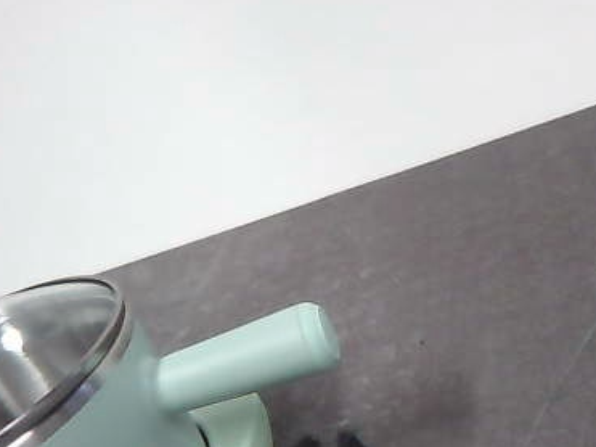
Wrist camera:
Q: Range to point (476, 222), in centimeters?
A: 59 cm.
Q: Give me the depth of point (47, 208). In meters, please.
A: 0.84 m.
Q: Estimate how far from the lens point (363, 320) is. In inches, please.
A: 21 in.
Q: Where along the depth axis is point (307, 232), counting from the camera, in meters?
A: 0.71 m.
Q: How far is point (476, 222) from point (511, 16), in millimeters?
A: 222 mm.
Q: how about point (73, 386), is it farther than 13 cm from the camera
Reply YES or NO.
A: YES.
